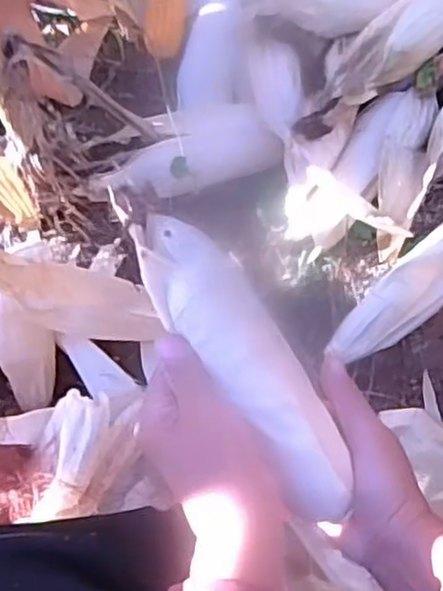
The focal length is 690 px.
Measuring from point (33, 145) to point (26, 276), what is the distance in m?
0.158

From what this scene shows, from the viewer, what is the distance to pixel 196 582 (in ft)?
1.119

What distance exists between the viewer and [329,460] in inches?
15.53

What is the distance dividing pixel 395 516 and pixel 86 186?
52.9 centimetres

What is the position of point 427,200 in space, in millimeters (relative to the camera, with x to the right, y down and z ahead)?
(239, -107, 781)

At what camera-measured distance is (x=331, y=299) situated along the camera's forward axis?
0.787m

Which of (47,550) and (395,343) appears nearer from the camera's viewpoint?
(47,550)

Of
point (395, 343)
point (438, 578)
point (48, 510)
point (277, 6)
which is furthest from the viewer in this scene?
point (277, 6)

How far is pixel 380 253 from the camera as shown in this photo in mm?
766

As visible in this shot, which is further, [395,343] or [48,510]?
[395,343]

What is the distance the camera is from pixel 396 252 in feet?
2.509

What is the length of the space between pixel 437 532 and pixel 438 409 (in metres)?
0.328

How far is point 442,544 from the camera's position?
370 millimetres

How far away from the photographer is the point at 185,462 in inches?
14.62

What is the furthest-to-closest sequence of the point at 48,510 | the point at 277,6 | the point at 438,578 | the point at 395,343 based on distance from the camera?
the point at 277,6 → the point at 395,343 → the point at 48,510 → the point at 438,578

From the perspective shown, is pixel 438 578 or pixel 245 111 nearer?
pixel 438 578

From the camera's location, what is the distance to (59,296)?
0.656m

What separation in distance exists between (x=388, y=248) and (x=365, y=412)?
387mm

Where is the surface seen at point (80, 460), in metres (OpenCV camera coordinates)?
(-0.117, 0.141, 0.588)

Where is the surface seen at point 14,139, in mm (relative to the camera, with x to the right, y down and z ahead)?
(-196, -147, 704)

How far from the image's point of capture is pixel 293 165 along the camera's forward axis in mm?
756

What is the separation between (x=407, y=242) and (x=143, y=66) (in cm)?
38.4

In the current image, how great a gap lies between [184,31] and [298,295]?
13.89 inches
